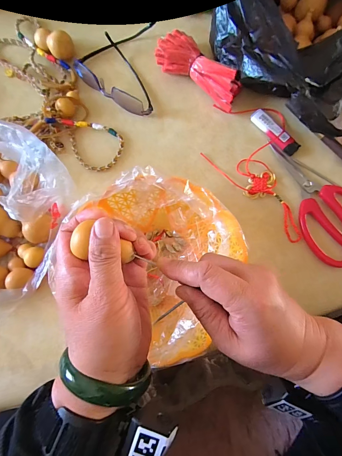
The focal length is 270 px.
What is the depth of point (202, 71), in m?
0.358
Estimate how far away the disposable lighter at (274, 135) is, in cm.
37.7
